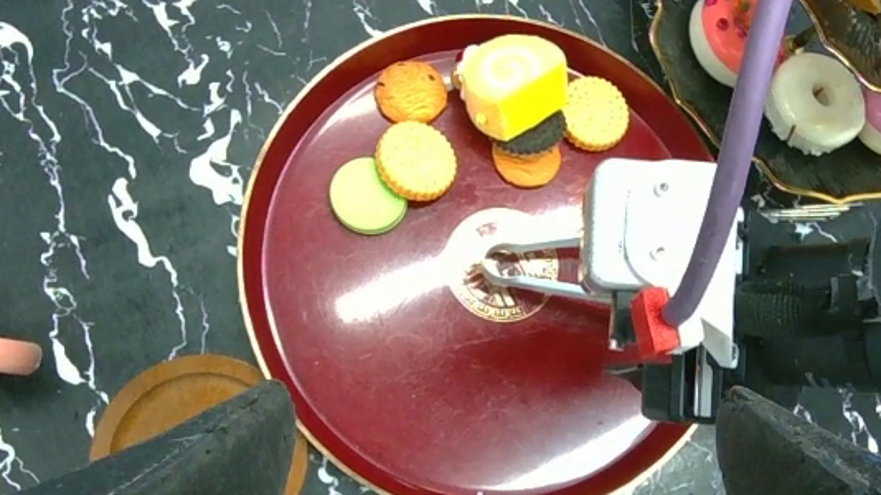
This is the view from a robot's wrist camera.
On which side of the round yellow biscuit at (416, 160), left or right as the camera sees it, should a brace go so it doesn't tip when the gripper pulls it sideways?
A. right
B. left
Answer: A
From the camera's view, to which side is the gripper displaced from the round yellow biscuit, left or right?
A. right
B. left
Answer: A
